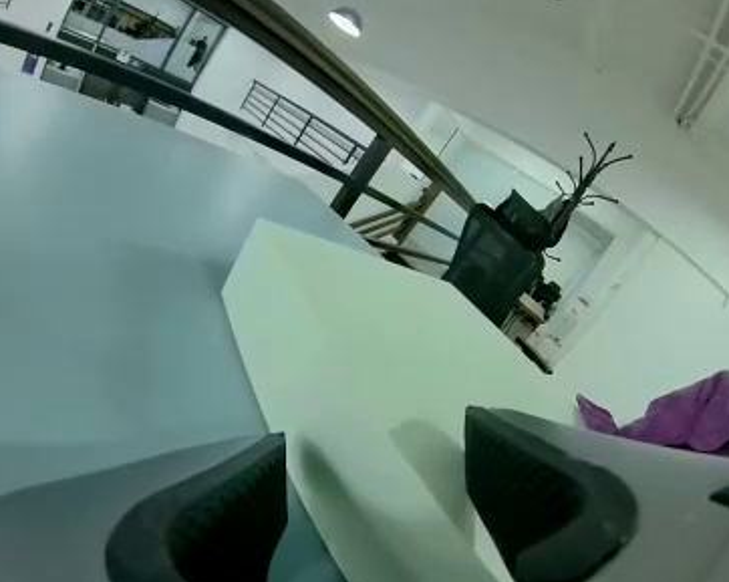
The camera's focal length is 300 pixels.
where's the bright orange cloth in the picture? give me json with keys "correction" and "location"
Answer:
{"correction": "the cloth is purple, not orange", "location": "at the right edge, in the lower half"}
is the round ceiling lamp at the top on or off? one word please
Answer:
on
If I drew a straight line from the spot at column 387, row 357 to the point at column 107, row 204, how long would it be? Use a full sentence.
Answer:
From the spot at column 387, row 357 to the point at column 107, row 204 it is 0.23 m.
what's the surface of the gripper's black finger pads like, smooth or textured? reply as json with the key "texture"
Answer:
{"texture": "textured, with small ridges"}
